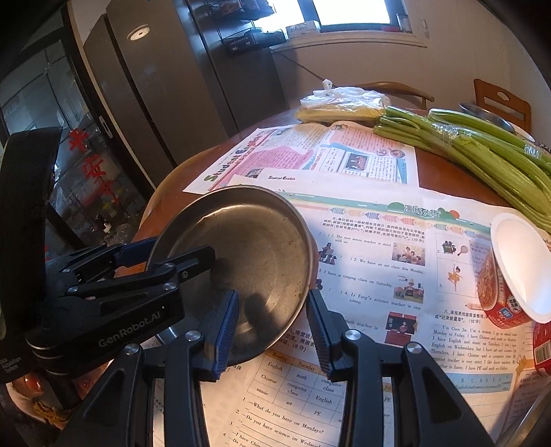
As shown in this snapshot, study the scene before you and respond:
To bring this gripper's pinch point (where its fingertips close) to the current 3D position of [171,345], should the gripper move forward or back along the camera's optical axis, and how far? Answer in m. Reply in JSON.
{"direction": "back", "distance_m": 0.062}

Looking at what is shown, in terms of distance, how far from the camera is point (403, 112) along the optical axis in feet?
0.904

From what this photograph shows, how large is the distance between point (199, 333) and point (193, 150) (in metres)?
1.057

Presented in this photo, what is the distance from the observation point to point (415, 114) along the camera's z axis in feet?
0.851

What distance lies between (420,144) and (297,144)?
0.748ft

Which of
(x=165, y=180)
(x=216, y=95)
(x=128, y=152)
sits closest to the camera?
(x=165, y=180)

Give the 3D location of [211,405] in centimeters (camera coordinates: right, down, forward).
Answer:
(-5.0, 13.4, 12.7)

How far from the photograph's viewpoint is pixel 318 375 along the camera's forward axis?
12.9cm

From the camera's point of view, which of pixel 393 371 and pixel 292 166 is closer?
pixel 393 371

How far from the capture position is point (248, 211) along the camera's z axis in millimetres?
173

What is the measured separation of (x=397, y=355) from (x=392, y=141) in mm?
371

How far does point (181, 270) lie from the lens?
12.3cm

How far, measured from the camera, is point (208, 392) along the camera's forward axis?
0.444 ft

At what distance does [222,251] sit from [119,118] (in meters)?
1.470

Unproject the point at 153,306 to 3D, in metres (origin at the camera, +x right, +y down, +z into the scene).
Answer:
(-0.053, 0.029, 0.079)

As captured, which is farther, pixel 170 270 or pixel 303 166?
pixel 303 166

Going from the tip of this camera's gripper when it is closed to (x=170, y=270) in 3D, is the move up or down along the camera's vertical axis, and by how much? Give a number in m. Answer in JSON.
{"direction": "up", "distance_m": 0.020}

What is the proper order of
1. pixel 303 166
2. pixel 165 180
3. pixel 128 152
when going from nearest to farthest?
pixel 303 166, pixel 165 180, pixel 128 152

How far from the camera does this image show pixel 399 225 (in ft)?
0.627

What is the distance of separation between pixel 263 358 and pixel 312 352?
3.9 centimetres

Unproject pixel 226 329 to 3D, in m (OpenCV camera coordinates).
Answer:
(-0.021, 0.039, 0.085)

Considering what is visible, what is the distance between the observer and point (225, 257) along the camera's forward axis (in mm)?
161

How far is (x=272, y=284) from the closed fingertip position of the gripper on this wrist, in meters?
0.013

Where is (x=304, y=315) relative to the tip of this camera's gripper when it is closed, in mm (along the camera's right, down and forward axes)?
(24, 24, 33)

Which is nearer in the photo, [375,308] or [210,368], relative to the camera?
[210,368]

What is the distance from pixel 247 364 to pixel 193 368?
0.329 feet

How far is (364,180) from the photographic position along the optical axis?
251mm
